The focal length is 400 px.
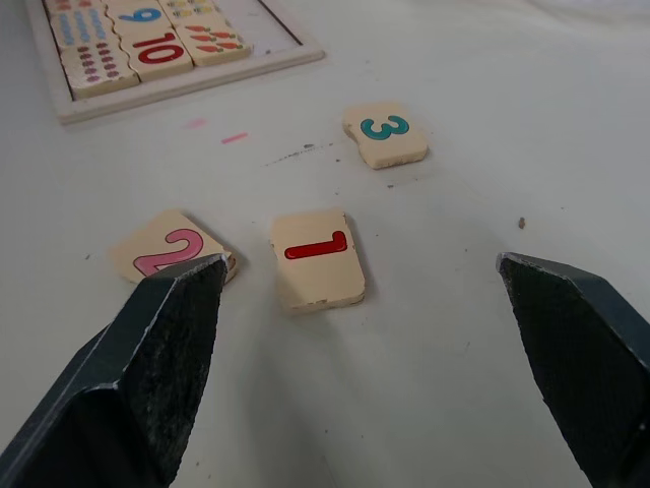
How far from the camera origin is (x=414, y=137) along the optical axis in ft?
0.549

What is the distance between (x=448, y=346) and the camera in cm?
11.7

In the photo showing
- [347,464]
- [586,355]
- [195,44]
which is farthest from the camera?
[195,44]

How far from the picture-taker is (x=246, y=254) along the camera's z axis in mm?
134

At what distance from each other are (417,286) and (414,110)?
0.095m

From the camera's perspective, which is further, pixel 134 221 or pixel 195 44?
pixel 195 44

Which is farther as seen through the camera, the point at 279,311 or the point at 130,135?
the point at 130,135

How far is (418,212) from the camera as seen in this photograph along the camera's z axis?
0.148 meters

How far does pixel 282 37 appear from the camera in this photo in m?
0.218

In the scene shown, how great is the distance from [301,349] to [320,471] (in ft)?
0.103

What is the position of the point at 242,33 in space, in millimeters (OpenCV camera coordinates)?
(-44, -114, 217)

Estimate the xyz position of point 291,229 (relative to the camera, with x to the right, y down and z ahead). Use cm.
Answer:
(-1.1, -0.5, 13.7)

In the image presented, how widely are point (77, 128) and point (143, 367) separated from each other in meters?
0.147

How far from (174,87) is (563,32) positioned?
0.226 meters

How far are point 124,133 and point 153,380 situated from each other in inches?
5.38

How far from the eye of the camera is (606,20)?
0.241 meters

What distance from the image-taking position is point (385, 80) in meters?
0.199

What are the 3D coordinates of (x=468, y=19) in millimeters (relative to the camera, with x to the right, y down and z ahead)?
(88, -135, 239)

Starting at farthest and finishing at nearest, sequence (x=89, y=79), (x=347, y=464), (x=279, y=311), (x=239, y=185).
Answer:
1. (x=89, y=79)
2. (x=239, y=185)
3. (x=279, y=311)
4. (x=347, y=464)

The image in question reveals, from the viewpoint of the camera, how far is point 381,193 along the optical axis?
0.153 m

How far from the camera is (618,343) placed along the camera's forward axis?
0.206ft

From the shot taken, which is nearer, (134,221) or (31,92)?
(134,221)
